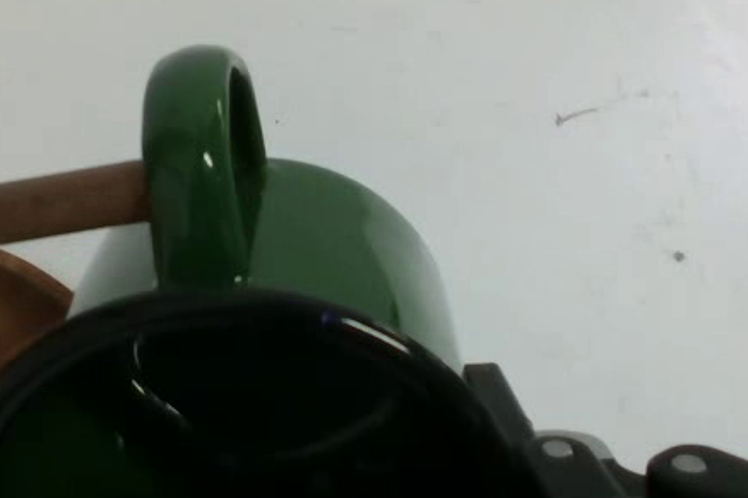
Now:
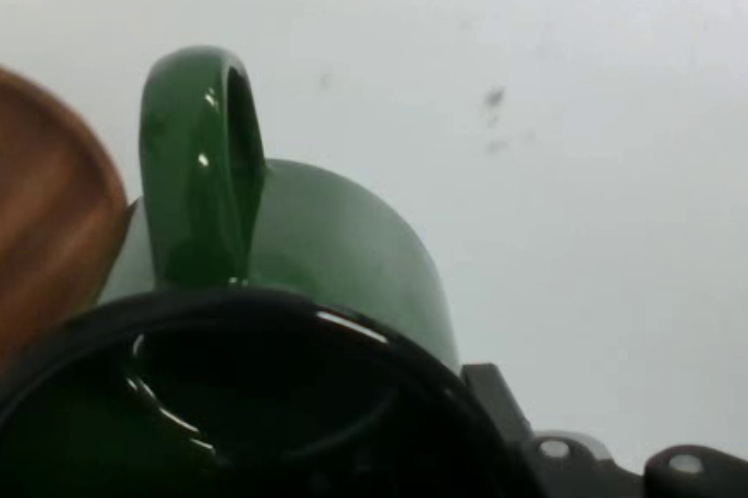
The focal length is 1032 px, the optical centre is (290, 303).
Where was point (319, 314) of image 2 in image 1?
moved
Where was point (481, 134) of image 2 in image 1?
hidden
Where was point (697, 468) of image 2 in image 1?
on the gripper
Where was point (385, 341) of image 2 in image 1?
moved
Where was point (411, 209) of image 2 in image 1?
out of view
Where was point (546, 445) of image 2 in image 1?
on the gripper
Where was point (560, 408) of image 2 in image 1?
out of view
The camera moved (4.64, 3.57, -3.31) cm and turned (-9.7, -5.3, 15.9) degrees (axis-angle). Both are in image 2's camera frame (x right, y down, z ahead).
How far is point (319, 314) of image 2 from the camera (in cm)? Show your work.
Same point in image 1: it moved, so can't triangulate
Depth ≈ 13.9 cm
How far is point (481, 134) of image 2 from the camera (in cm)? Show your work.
Same point in image 1: hidden, so can't triangulate
Depth ≈ 36.8 cm
